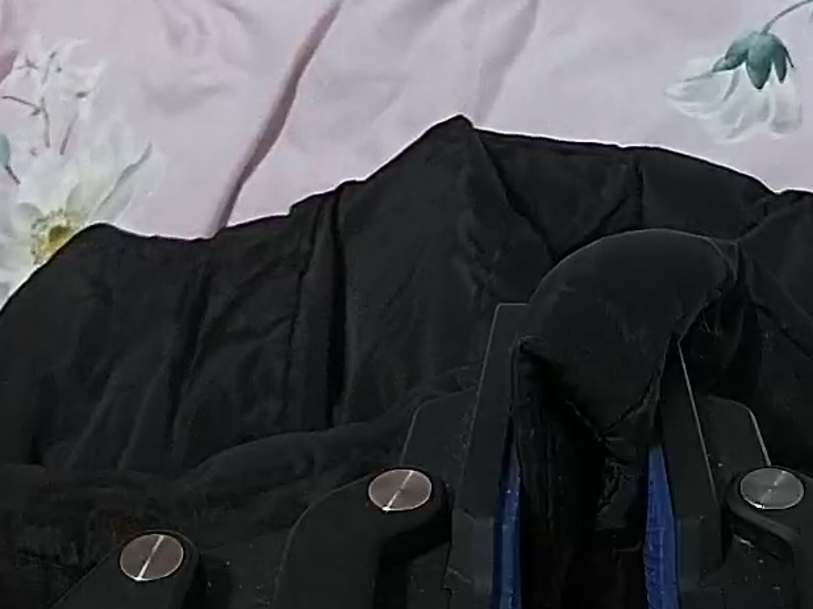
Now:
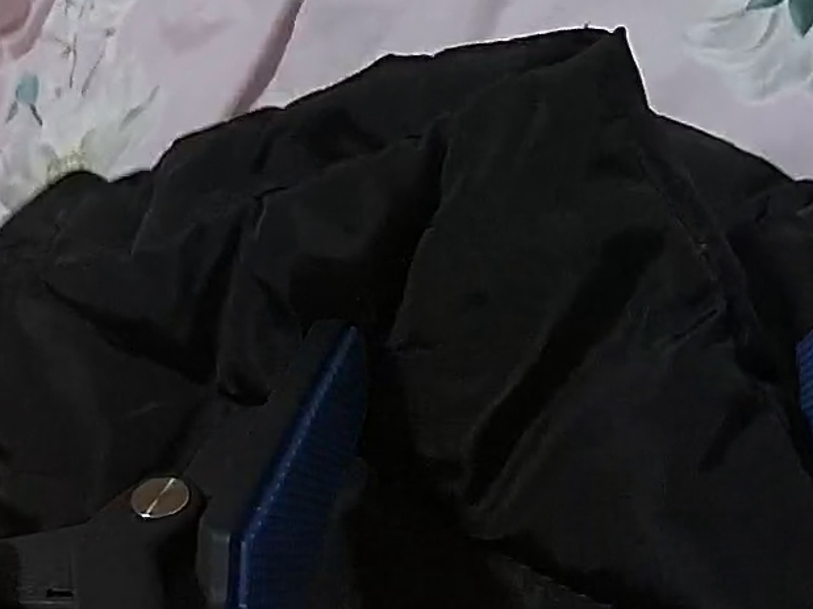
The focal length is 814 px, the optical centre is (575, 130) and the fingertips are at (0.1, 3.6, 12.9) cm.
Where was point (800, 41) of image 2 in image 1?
[758, 93]
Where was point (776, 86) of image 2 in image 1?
[744, 127]
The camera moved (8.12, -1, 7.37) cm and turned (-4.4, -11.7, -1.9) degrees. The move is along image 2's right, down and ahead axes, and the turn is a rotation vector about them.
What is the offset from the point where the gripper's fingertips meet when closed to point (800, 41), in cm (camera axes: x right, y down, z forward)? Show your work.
Match in image 1: (758, 93)
Lens distortion: small
With the camera's turn undone = (758, 93) rotated by (4.4, 11.7, 1.9) degrees = (948, 34)
Parallax in x = 948 - 800 = 148 px
Pixels from centre = 948 - 575 = 373 px
Depth = (focal length · move right - pixels from centre · move ahead) / parallax = (814 · 8.12 - 373 · 7.37) / 148 = (6609.68 - 2749.01) / 148 = 3860.67 / 148 = 26.1 cm
Right of the camera ≈ 7.4 cm
Down from the camera ≈ -3.0 cm
From the fingertips = (right, down, depth) - fingertips = (7.4, -3.0, 26.1) - (0.1, 3.6, 12.9) = (7.3, -6.6, 13.2) cm
Is that point where the fingertips would close? no
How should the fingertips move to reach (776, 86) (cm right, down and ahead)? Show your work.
Match in image 1: (744, 127)
Lens distortion: small
With the camera's turn undone = (744, 127) rotated by (4.4, 11.7, 1.9) degrees = (930, 71)
Parallax in x = 930 - 776 = 154 px
Pixels from centre = 930 - 575 = 355 px
Depth = (focal length · move right - pixels from centre · move ahead) / parallax = (814 · 8.12 - 355 · 7.37) / 154 = (6609.68 - 2616.35) / 154 = 3993.33 / 154 = 25.9 cm
Right of the camera ≈ 6.6 cm
Down from the camera ≈ -1.5 cm
From the fingertips = (right, down, depth) - fingertips = (6.6, -1.5, 25.9) - (0.1, 3.6, 12.9) = (6.5, -5.1, 13.0) cm
Is that point where the fingertips would close? no
